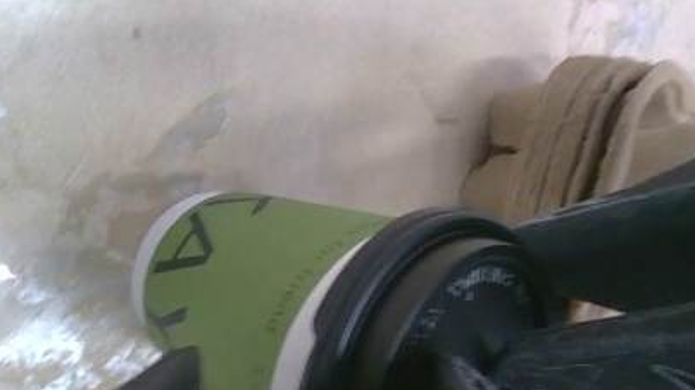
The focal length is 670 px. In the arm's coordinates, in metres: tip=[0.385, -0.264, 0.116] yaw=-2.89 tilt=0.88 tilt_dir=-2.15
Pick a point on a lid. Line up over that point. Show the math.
Lid: at (385, 383)
Going straight down, the gripper lands at: (315, 361)
Error right in the image ≈ 0.002 m
Error up in the image ≈ 0.001 m
Image right, in the arm's axes = (cos(yaw), sin(yaw)) = (cos(-2.89), sin(-2.89)) = (-0.969, -0.249)
Image up, in the arm's axes = (-sin(yaw), cos(yaw)) = (0.249, -0.969)
Move = error right × image right + error up × image up = 0.002 × (-0.969, -0.249) + 0.001 × (0.249, -0.969) = (-0.002, -0.001) m
New position = tip + move = (0.385, -0.264) + (-0.002, -0.001) = (0.383, -0.265) m
Distance to move = √((-0.002)² + (-0.001)²) = 0.002 m
Already lined up (within 0.02 m)? 0.002 < 0.02, so yes
